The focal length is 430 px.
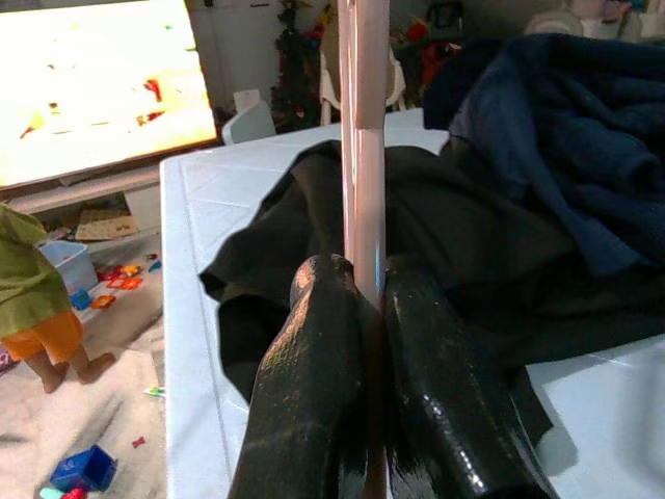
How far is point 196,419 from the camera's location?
0.722 feet

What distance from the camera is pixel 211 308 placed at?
302 mm

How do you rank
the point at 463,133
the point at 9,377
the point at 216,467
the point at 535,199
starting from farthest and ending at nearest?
1. the point at 9,377
2. the point at 463,133
3. the point at 535,199
4. the point at 216,467

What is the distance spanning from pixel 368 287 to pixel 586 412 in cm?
18.1

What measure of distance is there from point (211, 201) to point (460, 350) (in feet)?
1.56

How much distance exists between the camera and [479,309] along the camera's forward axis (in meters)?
0.23

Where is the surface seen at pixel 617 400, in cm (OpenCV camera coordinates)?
(13.8, 7.5, 20.8)

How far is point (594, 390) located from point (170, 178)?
1.863ft

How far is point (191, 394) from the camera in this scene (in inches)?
9.25

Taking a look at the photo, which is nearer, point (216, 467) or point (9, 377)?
point (216, 467)

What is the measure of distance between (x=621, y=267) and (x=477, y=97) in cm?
13.8

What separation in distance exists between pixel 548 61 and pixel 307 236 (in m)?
0.19

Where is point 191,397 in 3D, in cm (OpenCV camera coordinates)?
(-8.0, 8.2, 23.3)

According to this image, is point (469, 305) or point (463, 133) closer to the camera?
point (469, 305)

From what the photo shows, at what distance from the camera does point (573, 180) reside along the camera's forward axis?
0.859 ft

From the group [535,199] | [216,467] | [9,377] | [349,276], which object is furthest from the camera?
[9,377]

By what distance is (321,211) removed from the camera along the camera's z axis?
0.903 ft

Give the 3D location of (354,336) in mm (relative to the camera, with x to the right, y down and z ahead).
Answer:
(3, 14, 67)

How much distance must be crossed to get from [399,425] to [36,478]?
126.5cm

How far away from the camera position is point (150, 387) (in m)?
1.17

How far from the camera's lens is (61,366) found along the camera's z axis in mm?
1232

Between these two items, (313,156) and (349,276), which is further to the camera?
(313,156)

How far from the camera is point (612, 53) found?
0.907ft
